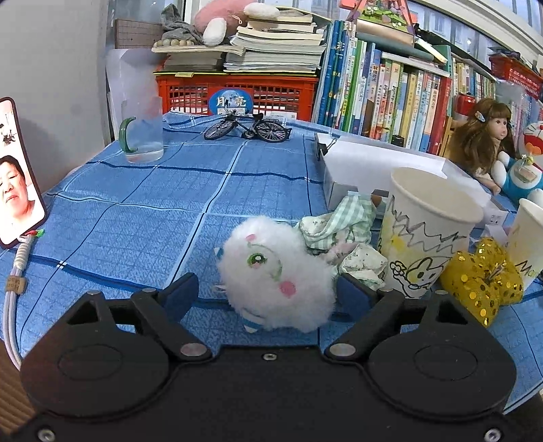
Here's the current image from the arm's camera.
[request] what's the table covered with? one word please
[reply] cloth
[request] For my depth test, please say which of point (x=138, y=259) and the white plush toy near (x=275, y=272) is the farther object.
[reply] point (x=138, y=259)
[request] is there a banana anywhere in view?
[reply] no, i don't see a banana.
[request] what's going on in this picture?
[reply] a black gripper is reaching toward a fluffy white toy on a table with a blue cloth, with cups, a doll, books and other odds and ends around it.
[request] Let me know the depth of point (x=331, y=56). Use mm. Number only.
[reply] 470
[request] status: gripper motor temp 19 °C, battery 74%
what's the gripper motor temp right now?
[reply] 19 °c
